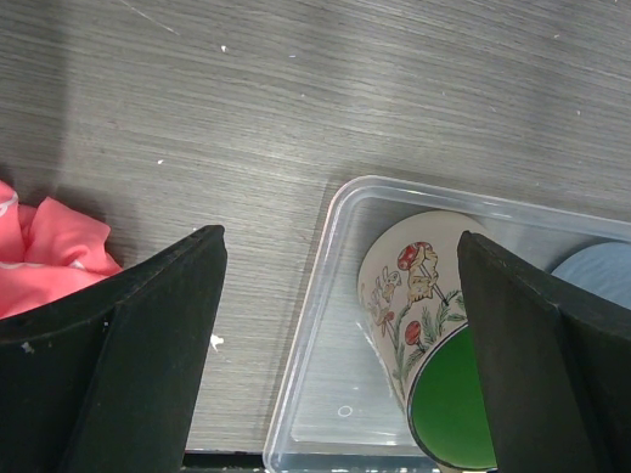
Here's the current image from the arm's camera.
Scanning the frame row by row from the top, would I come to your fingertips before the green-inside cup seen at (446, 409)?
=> Yes.
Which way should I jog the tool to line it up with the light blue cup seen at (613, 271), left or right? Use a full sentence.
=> In this image, the light blue cup seen at (613, 271) sits on the gripper's right.
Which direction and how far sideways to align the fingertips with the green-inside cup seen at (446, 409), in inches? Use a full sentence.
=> Seen from the wrist camera, the green-inside cup seen at (446, 409) is offset from the fingertips by 2.0 inches to the right.
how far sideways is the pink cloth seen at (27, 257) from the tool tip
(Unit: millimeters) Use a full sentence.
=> Relative to the jaws, the side-to-side position of the pink cloth seen at (27, 257) is 163 millimeters to the left.
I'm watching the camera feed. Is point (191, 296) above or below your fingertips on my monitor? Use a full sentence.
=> Point (191, 296) appears below the fingertips in the photo.
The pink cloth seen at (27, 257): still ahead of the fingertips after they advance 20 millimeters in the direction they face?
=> yes
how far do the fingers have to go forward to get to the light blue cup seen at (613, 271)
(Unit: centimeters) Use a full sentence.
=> The light blue cup seen at (613, 271) lies ahead of the gripper tips, along the gripper axis, by 7.6 centimeters.
